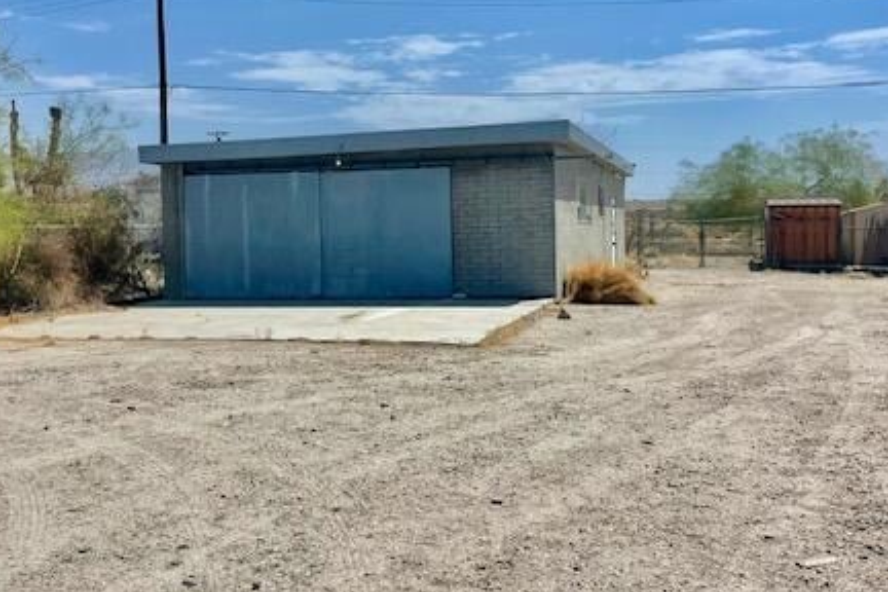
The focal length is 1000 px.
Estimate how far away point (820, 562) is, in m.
4.758
